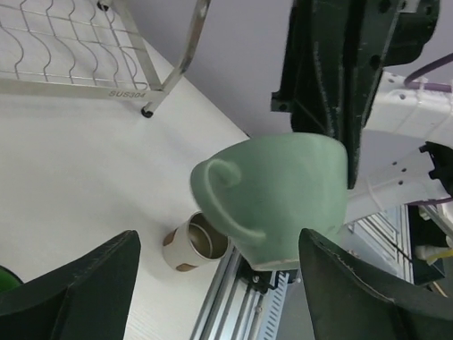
Input: In 3D, how far are the fingertips from the glossy green-lined mug near (x=267, y=188)?
Output: Around 4.6 centimeters to the glossy green-lined mug near (x=267, y=188).
